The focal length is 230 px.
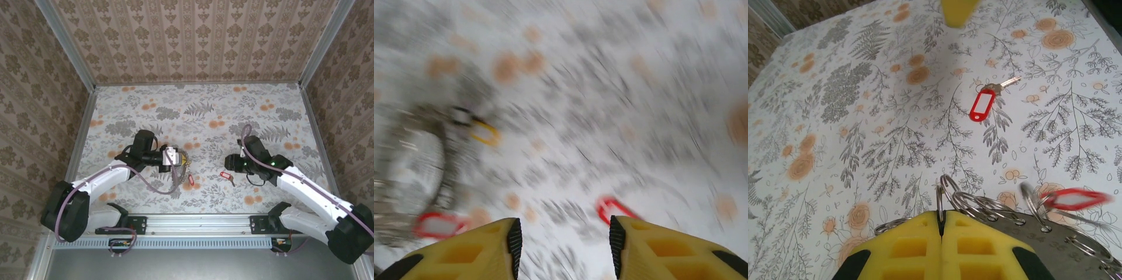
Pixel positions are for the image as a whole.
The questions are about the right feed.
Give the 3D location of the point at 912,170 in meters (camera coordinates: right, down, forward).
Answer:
(-0.028, 0.036, 0.263)

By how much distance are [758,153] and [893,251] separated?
42.9 centimetres

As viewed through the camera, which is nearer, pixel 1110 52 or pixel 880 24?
pixel 1110 52

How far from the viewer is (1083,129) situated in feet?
0.735

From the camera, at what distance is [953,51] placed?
36.0 centimetres

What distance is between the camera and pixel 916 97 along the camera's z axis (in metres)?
0.329

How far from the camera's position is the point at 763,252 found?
0.879ft

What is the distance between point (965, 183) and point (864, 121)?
0.189 meters

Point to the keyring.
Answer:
(981, 205)

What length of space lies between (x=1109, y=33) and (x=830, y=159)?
39.9cm

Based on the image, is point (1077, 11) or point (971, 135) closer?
point (971, 135)

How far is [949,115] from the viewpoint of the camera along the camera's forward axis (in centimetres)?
29.1

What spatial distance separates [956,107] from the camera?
0.966 feet

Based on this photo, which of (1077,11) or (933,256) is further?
(1077,11)

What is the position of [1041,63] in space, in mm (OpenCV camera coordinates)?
(134, -99, 289)

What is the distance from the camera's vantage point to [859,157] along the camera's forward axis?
30.2 cm

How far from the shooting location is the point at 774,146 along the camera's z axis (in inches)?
14.92

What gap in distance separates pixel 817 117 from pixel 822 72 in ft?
0.444
